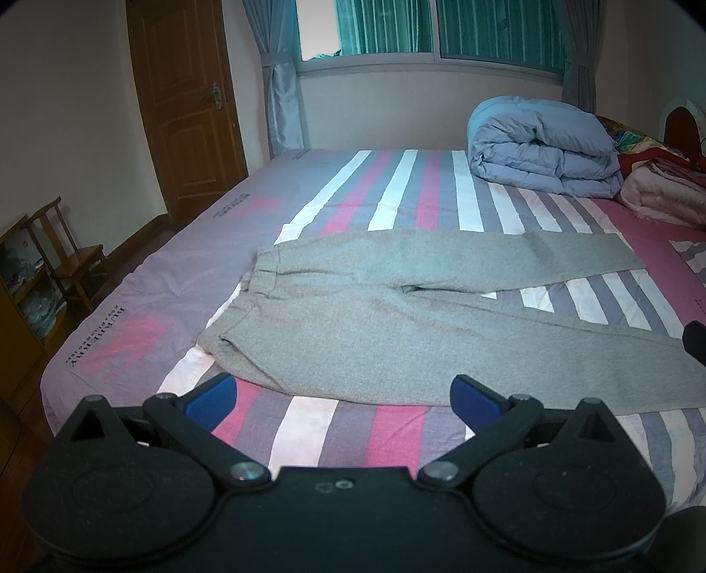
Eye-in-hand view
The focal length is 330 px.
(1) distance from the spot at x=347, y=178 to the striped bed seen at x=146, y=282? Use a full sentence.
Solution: The spot at x=347, y=178 and the striped bed seen at x=146, y=282 sit about 68.7 centimeters from each other.
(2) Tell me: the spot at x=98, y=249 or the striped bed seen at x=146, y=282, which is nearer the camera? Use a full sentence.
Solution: The spot at x=98, y=249 and the striped bed seen at x=146, y=282 differ in depth, and the closer of them is the striped bed seen at x=146, y=282.
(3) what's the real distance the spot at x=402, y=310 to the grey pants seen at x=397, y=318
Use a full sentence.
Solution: The segment joining the spot at x=402, y=310 and the grey pants seen at x=397, y=318 has a length of 1.5 centimeters.
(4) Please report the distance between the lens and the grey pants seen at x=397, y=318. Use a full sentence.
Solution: The camera is separated from the grey pants seen at x=397, y=318 by 46.1 centimeters.
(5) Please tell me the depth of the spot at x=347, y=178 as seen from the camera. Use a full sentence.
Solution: The spot at x=347, y=178 is at a depth of 100.9 centimeters.
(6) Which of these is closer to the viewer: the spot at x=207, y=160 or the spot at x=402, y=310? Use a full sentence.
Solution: Of the spot at x=207, y=160 and the spot at x=402, y=310, the one in front from the camera's view is the spot at x=402, y=310.
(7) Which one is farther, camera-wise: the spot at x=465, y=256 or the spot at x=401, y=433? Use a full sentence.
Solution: In this photo, of the spot at x=465, y=256 and the spot at x=401, y=433, the more distant one is the spot at x=465, y=256.
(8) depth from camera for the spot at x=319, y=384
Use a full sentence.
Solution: The spot at x=319, y=384 appears at a camera distance of 38.5 centimeters.
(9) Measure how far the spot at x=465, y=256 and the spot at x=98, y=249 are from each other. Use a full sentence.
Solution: Taking depth into account, the spot at x=465, y=256 and the spot at x=98, y=249 are 182.0 centimeters apart.
